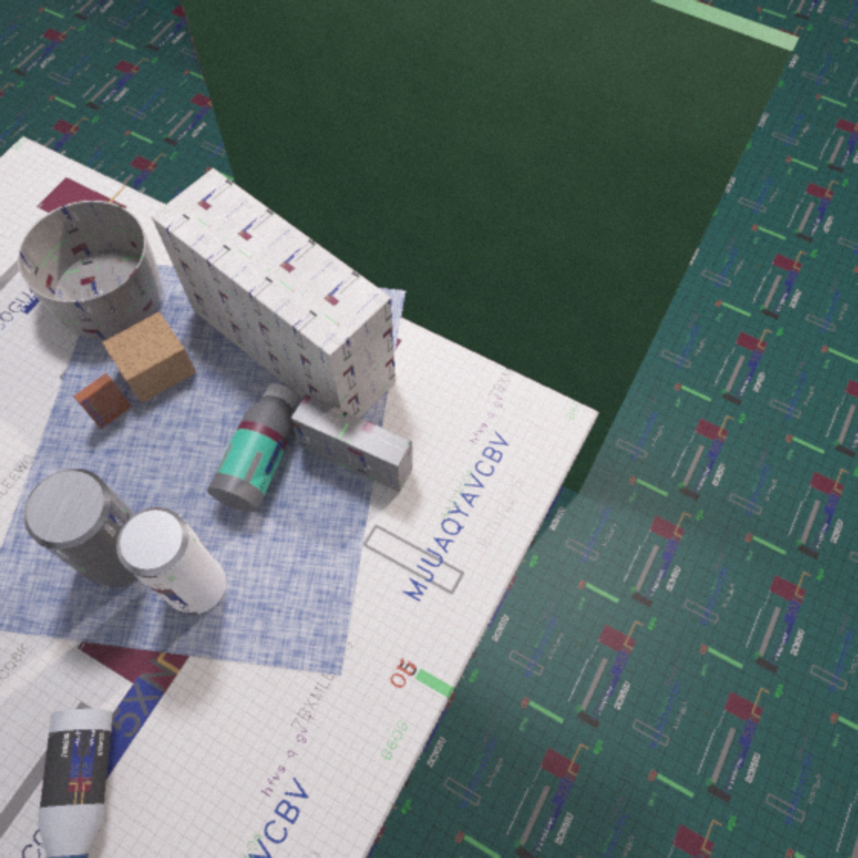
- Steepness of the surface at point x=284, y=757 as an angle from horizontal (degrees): 0 degrees
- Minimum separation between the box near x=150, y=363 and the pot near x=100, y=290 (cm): 2.5 centimetres
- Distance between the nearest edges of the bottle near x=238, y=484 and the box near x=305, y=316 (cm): 0.8 centimetres
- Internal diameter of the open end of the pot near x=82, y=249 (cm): 11.9 centimetres
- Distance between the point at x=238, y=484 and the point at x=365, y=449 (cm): 11.6 centimetres
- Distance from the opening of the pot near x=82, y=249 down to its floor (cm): 6.9 centimetres
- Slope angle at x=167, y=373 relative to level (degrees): 90 degrees
